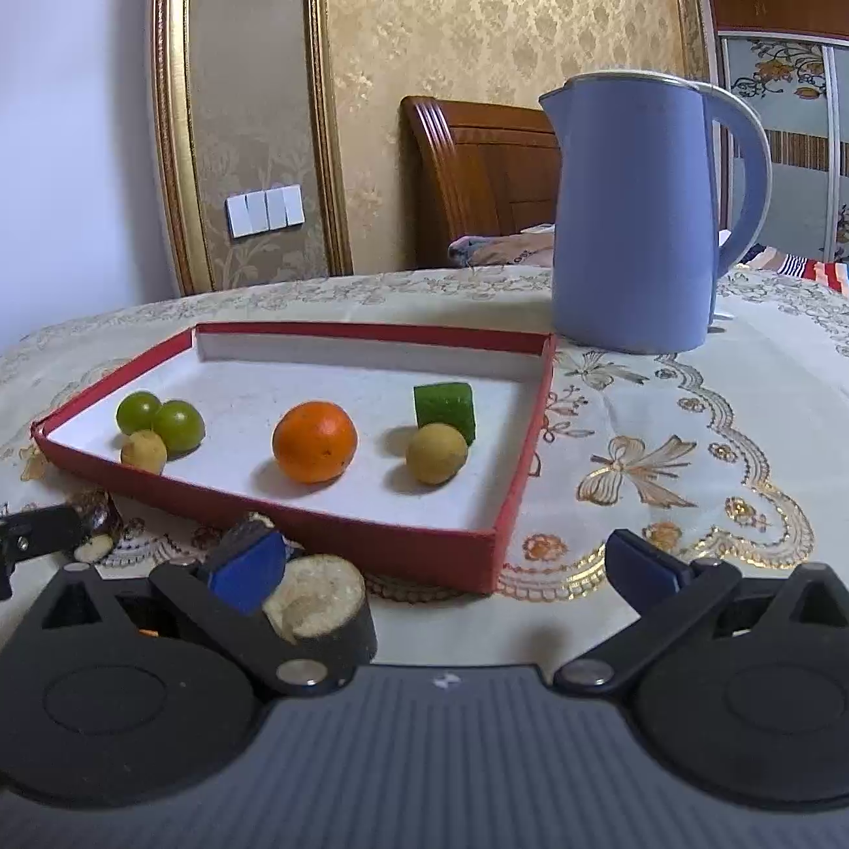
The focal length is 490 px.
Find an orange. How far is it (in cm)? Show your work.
Position in the image: (315, 437)
Opposite edges: (276, 459), (353, 425)
Size in the image = √((353 − 276)² + (459 − 425)²) = 84 px
Physical size ≈ 4.2 cm
Distance = focal length × physical size ÷ size in the image = 490 × 4.2 ÷ 84 = 24.5 cm
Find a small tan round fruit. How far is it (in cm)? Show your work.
Position in the image: (438, 449)
Opposite edges: (413, 475), (458, 430)
Size in the image = √((458 − 413)² + (475 − 430)²) = 64 px
Physical size ≈ 3.0 cm
Distance = focal length × physical size ÷ size in the image = 490 × 3.0 ÷ 64 = 23.0 cm
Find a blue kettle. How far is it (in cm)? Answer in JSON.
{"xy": [638, 257], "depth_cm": 34.5}
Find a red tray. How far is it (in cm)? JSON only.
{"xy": [242, 373], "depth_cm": 37.4}
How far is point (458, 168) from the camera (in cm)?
116.5
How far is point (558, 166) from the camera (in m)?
1.42
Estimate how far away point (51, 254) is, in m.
0.72
